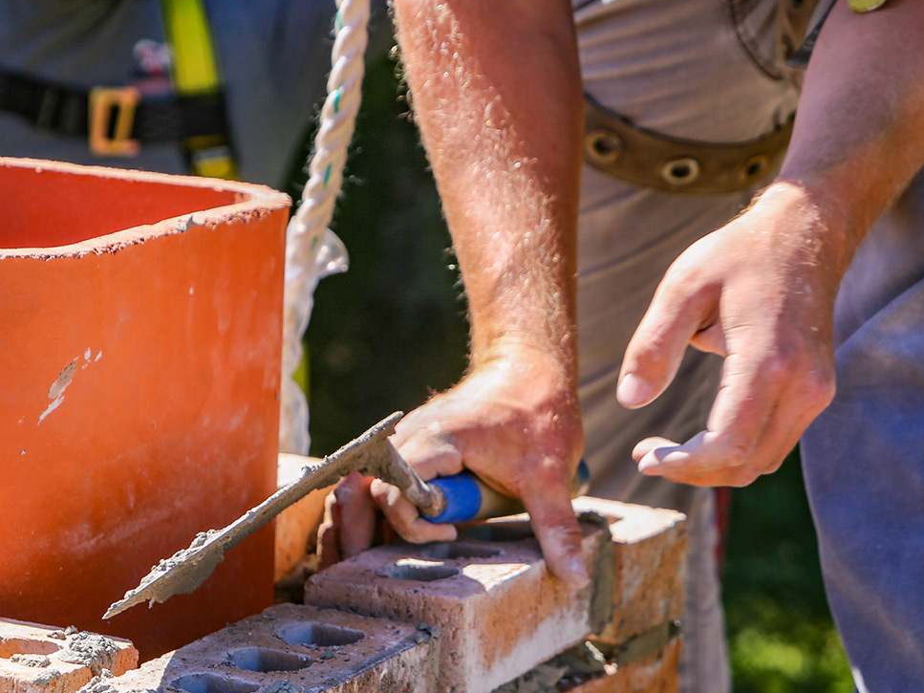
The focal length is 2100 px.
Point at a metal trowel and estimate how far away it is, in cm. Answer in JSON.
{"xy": [327, 473], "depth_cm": 111.9}
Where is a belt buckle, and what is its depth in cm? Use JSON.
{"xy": [121, 120], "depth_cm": 217.7}
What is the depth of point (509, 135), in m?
1.305
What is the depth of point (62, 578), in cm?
109.0
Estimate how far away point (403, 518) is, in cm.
119.3
